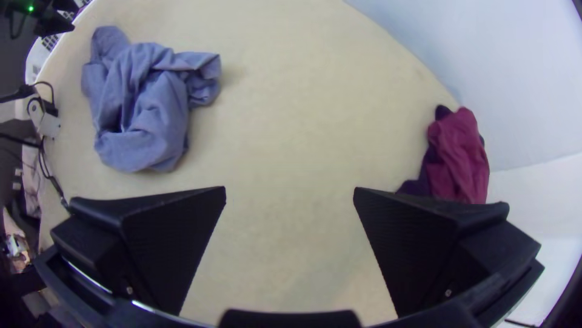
Behind pixel x=307, y=228, at a greater camera distance, sits pixel x=384, y=28, by 150mm.
From where the picture was taken, pixel x=213, y=299 is about 252mm away.
A straight line from pixel x=213, y=299 to pixel x=384, y=28 would be 695mm long.
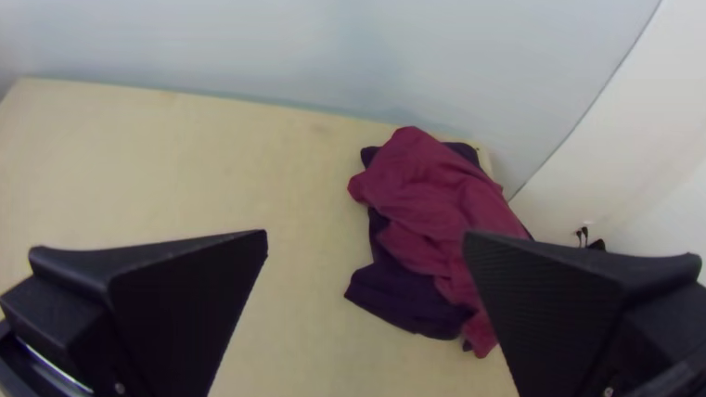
Behind pixel x=404, y=232, at a greater camera distance, sits pixel x=254, y=154, by 92mm.
From where the picture was taken, pixel x=309, y=172 is about 478mm away.
A straight line from pixel x=571, y=232 to pixel x=254, y=154 would be 1331mm long.
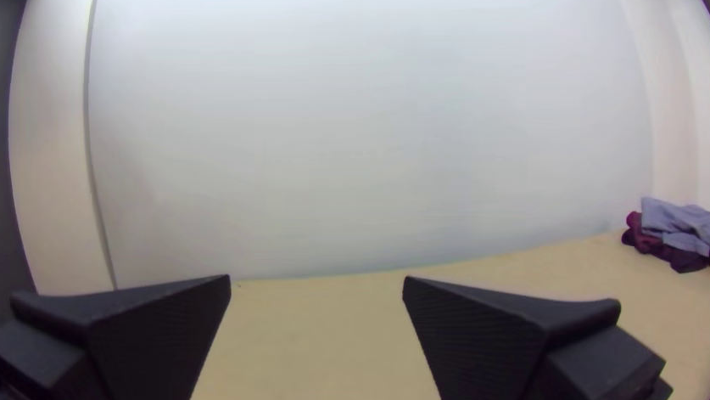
From where the picture was taken, pixel x=126, y=143 is about 507mm away.
A straight line from pixel x=544, y=253 to pixel x=126, y=143 would be 987mm long.
